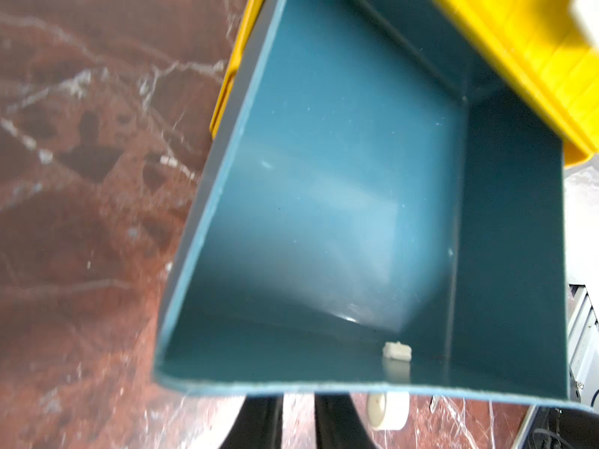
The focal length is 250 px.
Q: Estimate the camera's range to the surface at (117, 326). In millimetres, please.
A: About 147 mm.
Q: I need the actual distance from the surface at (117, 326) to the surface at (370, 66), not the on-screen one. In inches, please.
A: About 8.1 in.
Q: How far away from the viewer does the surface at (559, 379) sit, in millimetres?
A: About 125 mm.
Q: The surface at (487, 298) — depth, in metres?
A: About 0.155 m.
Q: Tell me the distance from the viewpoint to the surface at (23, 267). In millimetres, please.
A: About 131 mm.
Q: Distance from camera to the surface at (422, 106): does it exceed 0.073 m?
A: Yes.
